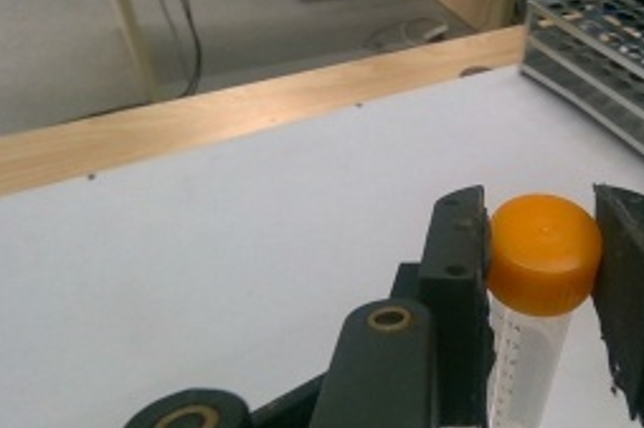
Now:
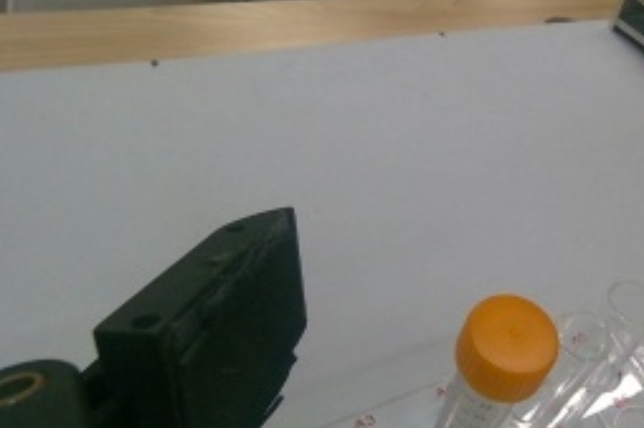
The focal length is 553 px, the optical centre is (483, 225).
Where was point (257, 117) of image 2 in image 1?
[189, 214]
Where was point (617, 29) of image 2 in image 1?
[523, 73]
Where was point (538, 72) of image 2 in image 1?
[451, 127]
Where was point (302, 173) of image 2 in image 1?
[234, 260]
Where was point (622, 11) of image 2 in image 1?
[525, 56]
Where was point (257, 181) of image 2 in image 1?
[192, 274]
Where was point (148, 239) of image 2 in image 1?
[95, 345]
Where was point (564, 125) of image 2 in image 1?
[475, 175]
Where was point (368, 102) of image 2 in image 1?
[292, 183]
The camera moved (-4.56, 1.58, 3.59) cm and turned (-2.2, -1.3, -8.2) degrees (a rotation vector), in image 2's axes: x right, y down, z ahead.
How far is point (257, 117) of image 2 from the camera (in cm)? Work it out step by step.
Match in image 1: (189, 214)
Lens distortion: small
Corrected for the turn = (189, 214) rotated by (2.2, 1.3, 8.2) degrees = (210, 152)
Disparity in x = 210 − 257 = -47 px
Pixels from centre = 210 − 483 = -273 px
Depth = (focal length × move right − pixels from centre × move ahead) ÷ disparity = (553 × (-4.56) − (-273) × 3.59) ÷ (-47) = (-2521.68 − (-980.07)) ÷ (-47) = -1541.61 ÷ (-47) = 32.8 cm
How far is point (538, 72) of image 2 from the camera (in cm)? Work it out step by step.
Match in image 1: (451, 127)
Lens distortion: small
Corrected for the turn = (451, 127) rotated by (2.2, 1.3, 8.2) degrees = (479, 102)
Disparity in x = 479 − 538 = -59 px
Pixels from centre = 479 − 483 = -4 px
Depth = (focal length × move right − pixels from centre × move ahead) ÷ disparity = (553 × (-4.56) − (-4) × 3.59) ÷ (-59) = (-2521.68 − (-14.36)) ÷ (-59) = -2507.32 ÷ (-59) = 42.5 cm
